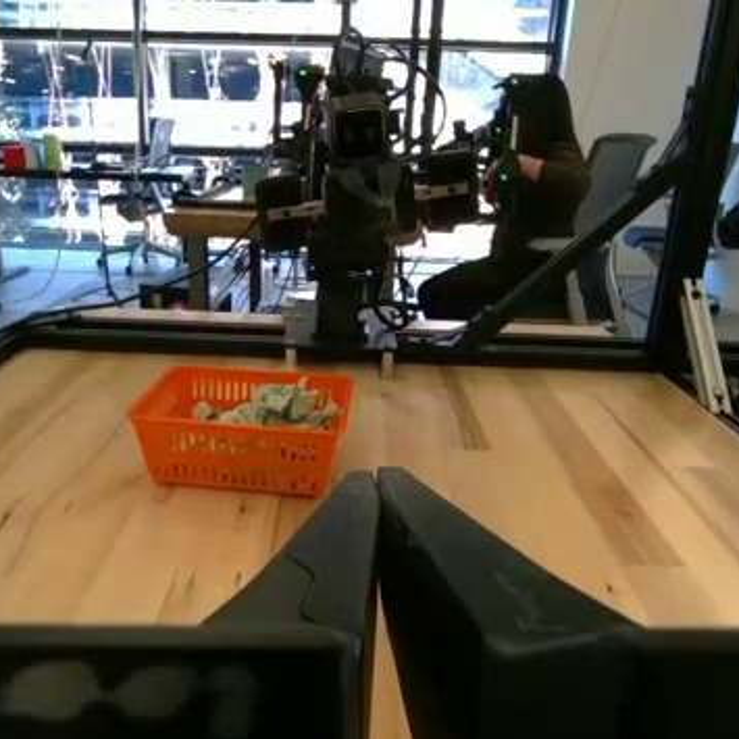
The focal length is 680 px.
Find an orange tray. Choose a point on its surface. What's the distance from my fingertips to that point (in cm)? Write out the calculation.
Where the fingertips would meet: at (381, 499), depth: about 11.0 cm
Orange tray: at (200, 454), depth: about 46.8 cm
Ahead = object depth - fingertip depth = 46.8 - 11.0 = 35.8 cm
Right of the fingertips: about -9.2 cm
Down from the fingertips: about 3.2 cm
Straight-line distance = sqrt(ahead^2 + right^2 + down^2) = sqrt(35.8^2 + (-9.2)^2 + 3.2^2) = 37.1 cm
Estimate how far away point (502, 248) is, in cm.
247.4
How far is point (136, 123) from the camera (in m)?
4.111
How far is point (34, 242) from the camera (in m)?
4.345
